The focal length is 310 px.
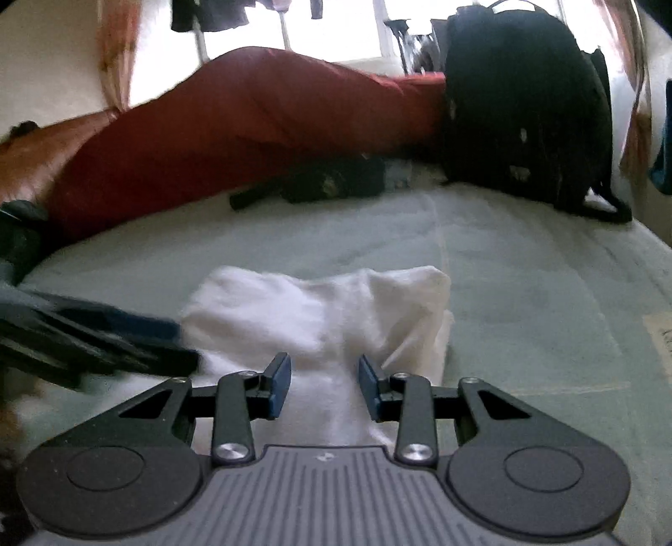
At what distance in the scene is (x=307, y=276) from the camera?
33.2cm

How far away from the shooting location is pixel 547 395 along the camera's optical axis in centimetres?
16.2

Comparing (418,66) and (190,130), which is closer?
(190,130)

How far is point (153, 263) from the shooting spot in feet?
1.58

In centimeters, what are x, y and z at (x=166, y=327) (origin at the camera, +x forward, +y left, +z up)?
(20.7, 11.6, -3.0)

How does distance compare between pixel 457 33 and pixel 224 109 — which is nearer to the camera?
pixel 457 33

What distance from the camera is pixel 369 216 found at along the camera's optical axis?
47.0 centimetres

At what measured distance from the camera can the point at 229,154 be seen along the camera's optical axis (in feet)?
2.61

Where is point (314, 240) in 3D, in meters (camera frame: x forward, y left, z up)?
(0.422, 0.015, 0.062)

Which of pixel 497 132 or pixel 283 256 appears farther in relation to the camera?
pixel 497 132

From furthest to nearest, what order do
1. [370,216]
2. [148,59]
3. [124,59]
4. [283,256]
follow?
1. [148,59]
2. [124,59]
3. [370,216]
4. [283,256]

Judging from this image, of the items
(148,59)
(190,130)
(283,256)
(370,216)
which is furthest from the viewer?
(148,59)

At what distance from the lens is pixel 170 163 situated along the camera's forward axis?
791 millimetres

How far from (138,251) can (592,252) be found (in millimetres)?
780

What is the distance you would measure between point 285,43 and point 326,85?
78.90 inches

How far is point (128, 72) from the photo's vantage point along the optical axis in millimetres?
1276

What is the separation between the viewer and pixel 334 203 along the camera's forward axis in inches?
22.31

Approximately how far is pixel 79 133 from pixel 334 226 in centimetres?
160.3

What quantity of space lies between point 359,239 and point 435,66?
1602 millimetres

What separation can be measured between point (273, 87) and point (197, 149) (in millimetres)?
275

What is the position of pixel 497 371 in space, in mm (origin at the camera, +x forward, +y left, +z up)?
(189, -119, -59)

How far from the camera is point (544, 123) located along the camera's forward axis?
0.41 meters

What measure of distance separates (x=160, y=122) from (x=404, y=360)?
97.4cm
